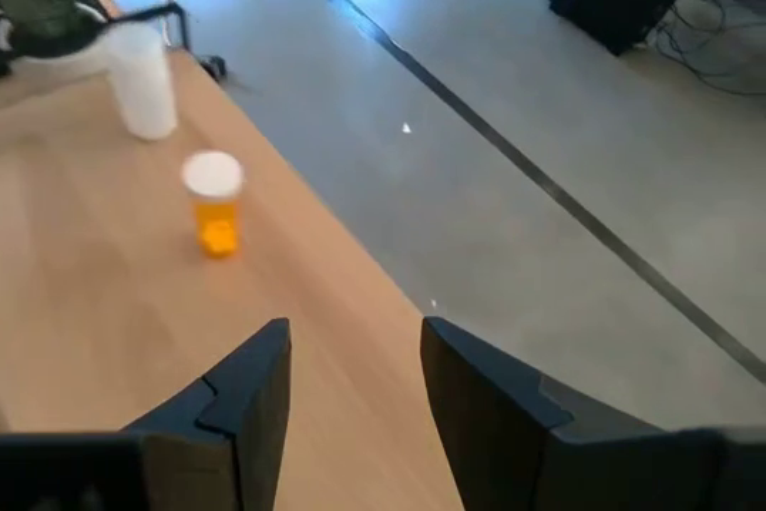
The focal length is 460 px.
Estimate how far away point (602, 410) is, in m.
0.063
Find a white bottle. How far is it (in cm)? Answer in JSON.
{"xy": [134, 43], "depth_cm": 25.0}
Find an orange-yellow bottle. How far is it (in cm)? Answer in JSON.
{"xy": [214, 172], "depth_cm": 21.1}
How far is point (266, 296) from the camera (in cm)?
25.1
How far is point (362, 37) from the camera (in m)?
1.974
